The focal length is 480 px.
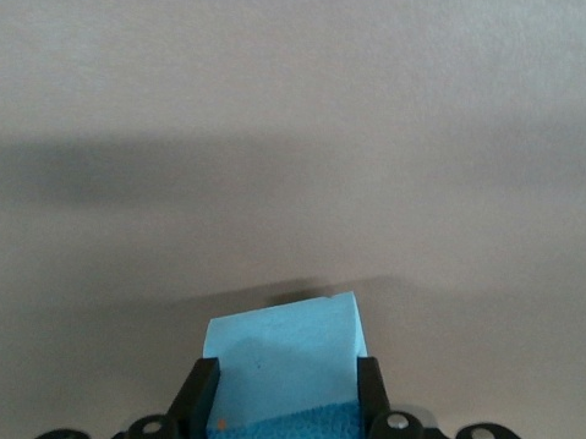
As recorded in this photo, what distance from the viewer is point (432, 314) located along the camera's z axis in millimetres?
216

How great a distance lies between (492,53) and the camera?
0.183m

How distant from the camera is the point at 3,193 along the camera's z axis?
0.216m

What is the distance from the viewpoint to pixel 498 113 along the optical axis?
18.9cm

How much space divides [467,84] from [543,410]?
0.161 meters

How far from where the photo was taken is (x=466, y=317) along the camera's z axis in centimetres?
21.5

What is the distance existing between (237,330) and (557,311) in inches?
5.77

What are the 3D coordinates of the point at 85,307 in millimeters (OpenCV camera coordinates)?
(-98, 41, 229)

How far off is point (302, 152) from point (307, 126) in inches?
0.43

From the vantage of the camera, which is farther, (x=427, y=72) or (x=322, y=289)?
(x=322, y=289)

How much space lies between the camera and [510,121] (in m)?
0.190

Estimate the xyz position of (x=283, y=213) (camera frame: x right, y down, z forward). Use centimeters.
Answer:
(-0.4, -0.3, 20.9)

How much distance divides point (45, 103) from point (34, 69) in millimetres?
14

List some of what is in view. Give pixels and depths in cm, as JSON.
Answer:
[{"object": "light blue block", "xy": [283, 357], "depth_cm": 15.4}]

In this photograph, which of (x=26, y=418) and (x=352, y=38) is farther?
(x=26, y=418)

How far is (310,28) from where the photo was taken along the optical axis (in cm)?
18.7

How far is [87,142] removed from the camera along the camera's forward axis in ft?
0.679

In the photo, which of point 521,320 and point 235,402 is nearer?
point 235,402
